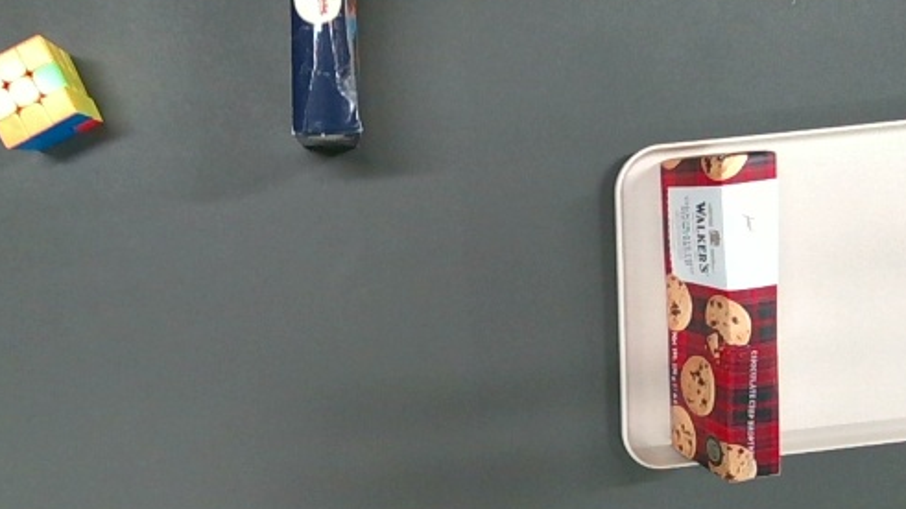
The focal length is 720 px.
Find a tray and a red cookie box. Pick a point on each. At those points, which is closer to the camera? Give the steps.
Tray: at (853, 183), depth ≈ 56.8 cm
Red cookie box: at (718, 196), depth ≈ 48.2 cm
Depths: 48.2 < 56.8
Closer to the camera: red cookie box
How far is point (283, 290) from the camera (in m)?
0.566
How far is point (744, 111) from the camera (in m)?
0.553
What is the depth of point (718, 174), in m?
0.477
